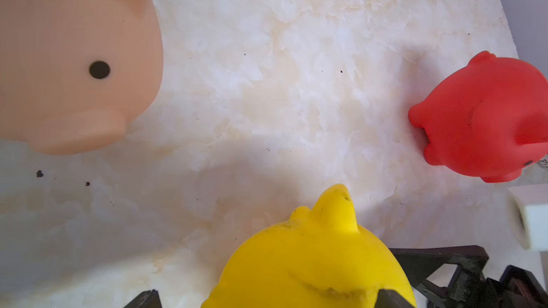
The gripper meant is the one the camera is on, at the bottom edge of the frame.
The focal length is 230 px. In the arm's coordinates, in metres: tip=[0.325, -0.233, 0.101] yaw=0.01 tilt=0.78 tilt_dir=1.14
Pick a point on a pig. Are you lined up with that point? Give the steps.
Pig: pixel (45, 45)
Going straight down, the gripper lands at: (219, 270)
Gap right in the image ≈ -0.082 m
Gap up in the image ≈ 0.086 m
Image right, in the arm's axes = (cos(yaw), sin(yaw)) = (cos(0.01), sin(0.01)) = (1.000, 0.010)
Image up, in the arm's axes = (-sin(yaw), cos(yaw)) = (-0.010, 1.000)
Move = gap right × image right + gap up × image up = -0.082 × (1.000, 0.010) + 0.086 × (-0.010, 1.000) = (-0.083, 0.085) m
New position = tip + move = (0.325, -0.233) + (-0.083, 0.085) = (0.242, -0.148) m
Distance to move = √((-0.083)² + 0.085²) = 0.119 m
Lined up (within 0.02 m)? 0.119 ≥ 0.02, so no
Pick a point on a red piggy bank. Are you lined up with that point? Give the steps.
Red piggy bank: pixel (490, 117)
Going straight down, the gripper lands at: (219, 270)
Gap right in the image ≈ 0.230 m
Gap up in the image ≈ 0.121 m
Image right, in the arm's axes = (cos(yaw), sin(yaw)) = (cos(0.01), sin(0.01)) = (1.000, 0.010)
Image up, in the arm's axes = (-sin(yaw), cos(yaw)) = (-0.010, 1.000)
Move = gap right × image right + gap up × image up = 0.230 × (1.000, 0.010) + 0.121 × (-0.010, 1.000) = (0.229, 0.123) m
New position = tip + move = (0.325, -0.233) + (0.229, 0.123) = (0.554, -0.110) m
Distance to move = √(0.229² + 0.123²) = 0.260 m
Lined up (within 0.02 m)? 0.260 ≥ 0.02, so no
